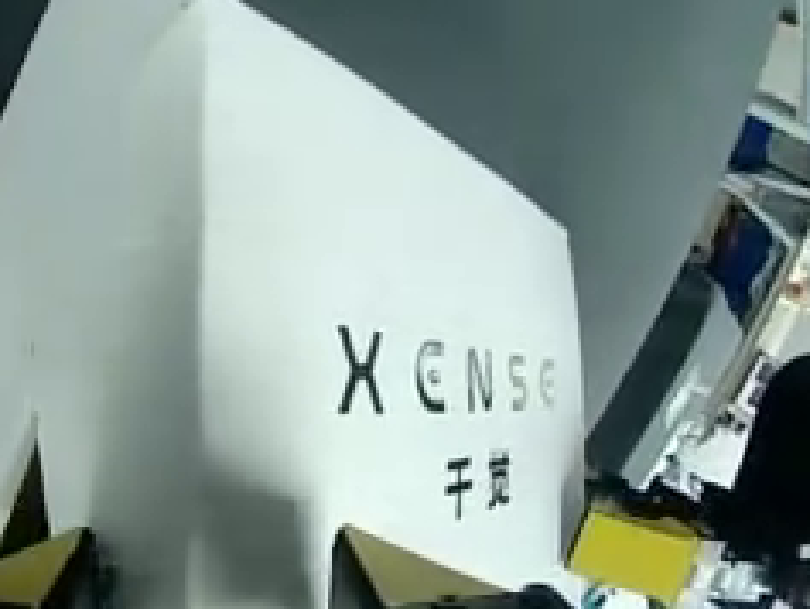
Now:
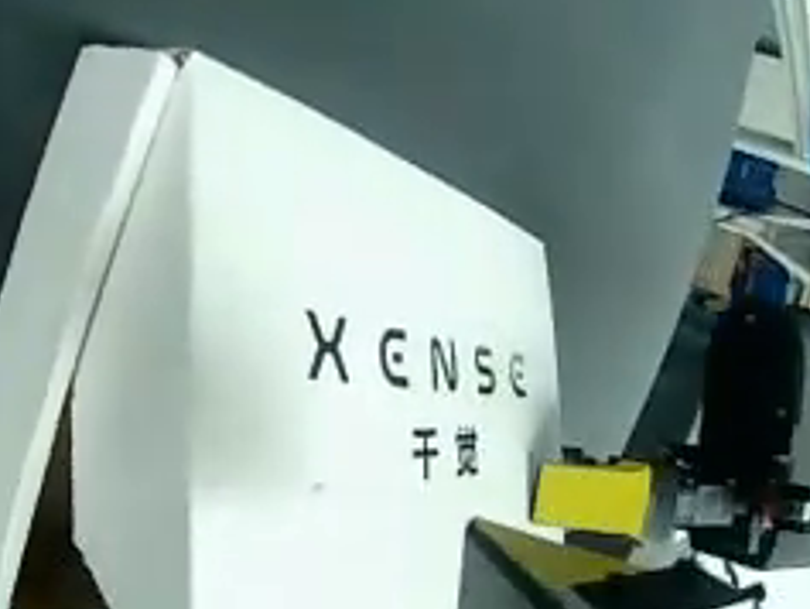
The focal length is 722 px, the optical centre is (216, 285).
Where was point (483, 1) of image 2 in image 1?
out of view
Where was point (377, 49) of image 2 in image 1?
out of view
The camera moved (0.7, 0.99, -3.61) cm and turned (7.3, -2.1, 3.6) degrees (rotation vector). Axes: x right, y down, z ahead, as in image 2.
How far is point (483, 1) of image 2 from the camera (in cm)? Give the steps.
Same point in image 1: out of view, so can't triangulate
Depth ≈ 25.9 cm
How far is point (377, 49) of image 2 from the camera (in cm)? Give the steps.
Same point in image 1: out of view, so can't triangulate
Depth ≈ 23.2 cm
